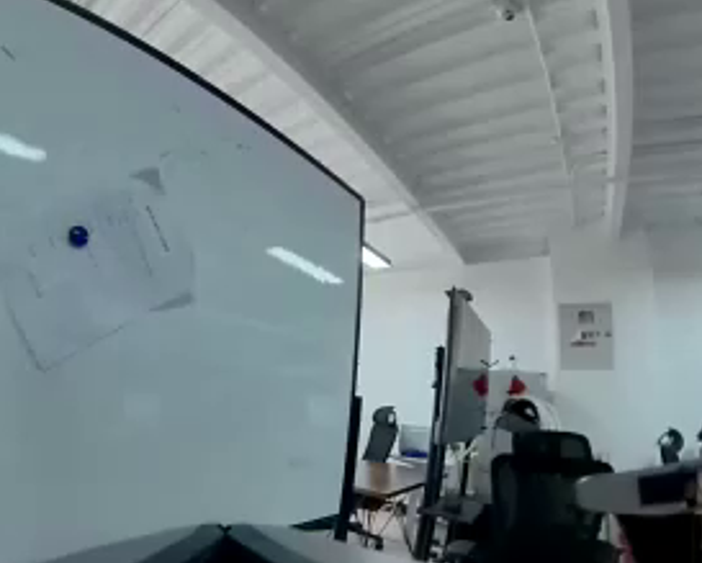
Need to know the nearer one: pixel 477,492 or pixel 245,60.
Pixel 245,60
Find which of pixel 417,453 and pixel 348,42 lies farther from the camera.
Pixel 417,453
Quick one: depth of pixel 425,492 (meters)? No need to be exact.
1.9 m
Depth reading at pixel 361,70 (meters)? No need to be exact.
2.0 m
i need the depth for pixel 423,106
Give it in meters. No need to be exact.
2.2 m
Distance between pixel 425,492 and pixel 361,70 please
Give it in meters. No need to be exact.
2.1 m
